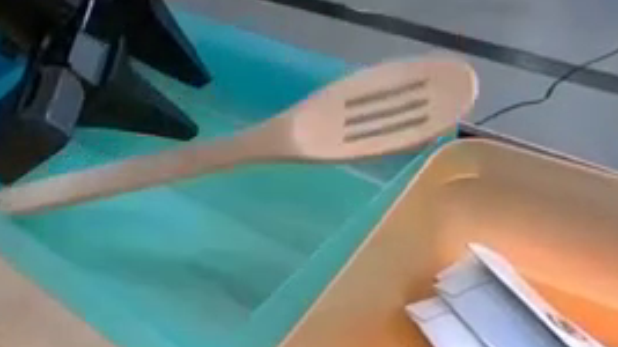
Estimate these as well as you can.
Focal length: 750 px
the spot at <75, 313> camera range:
38 cm
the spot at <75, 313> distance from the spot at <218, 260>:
8 cm
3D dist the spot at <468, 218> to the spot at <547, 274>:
4 cm
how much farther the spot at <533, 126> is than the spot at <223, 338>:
137 cm
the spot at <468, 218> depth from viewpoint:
38 cm
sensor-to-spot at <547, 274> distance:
37 cm
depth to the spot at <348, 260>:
31 cm
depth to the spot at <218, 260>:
40 cm
